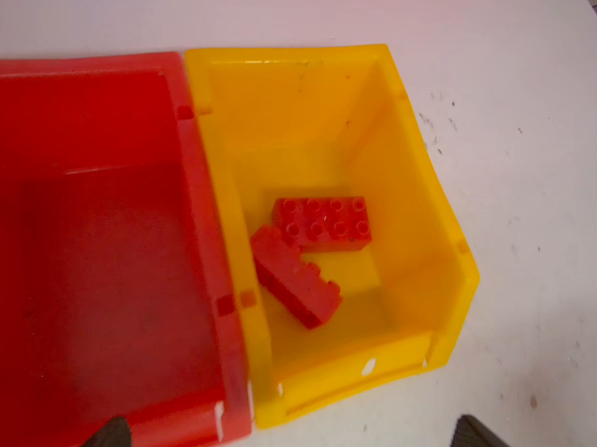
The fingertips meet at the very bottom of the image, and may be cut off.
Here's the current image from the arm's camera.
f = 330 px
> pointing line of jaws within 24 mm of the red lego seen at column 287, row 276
yes
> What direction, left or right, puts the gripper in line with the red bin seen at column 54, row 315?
left
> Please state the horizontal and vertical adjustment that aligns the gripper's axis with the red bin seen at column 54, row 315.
13.4 cm to the left / 2.8 cm down
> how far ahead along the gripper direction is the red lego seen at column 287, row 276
about 10.3 cm
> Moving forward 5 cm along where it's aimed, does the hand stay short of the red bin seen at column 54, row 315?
yes
